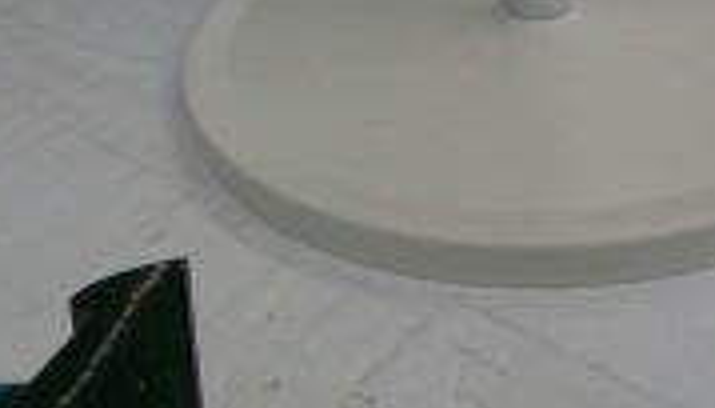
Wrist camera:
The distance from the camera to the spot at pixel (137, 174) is 23.5 centimeters.
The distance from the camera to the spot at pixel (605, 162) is 19.5 centimeters.
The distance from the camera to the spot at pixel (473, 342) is 17.4 centimeters.
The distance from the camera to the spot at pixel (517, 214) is 18.5 centimeters.
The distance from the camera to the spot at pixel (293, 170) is 20.9 centimeters.
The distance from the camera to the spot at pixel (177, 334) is 10.1 centimeters.
